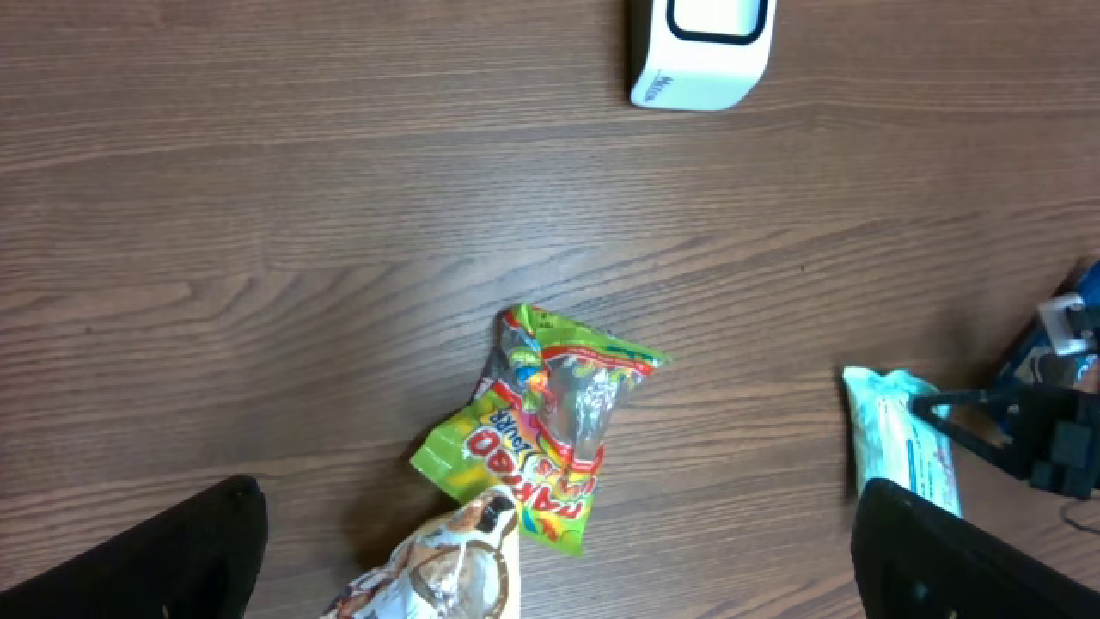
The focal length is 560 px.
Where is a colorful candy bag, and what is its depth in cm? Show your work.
Location: (521, 439)
Edges: (506, 484), (578, 324)
Apparent span = √((578 − 506)² + (484 − 324)²) = 175 px
Actual span ≈ 11.7 cm
Depth = focal length × actual span / apparent span = 560 × 11.7 / 175 = 37.4 cm
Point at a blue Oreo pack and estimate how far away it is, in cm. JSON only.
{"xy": [1037, 367], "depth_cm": 46.7}
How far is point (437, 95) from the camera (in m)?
0.406
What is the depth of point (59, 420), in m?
0.351
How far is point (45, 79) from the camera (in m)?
0.358
